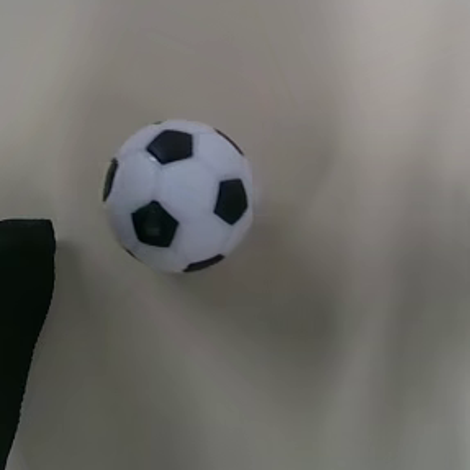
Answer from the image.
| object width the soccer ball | 0.020 metres |
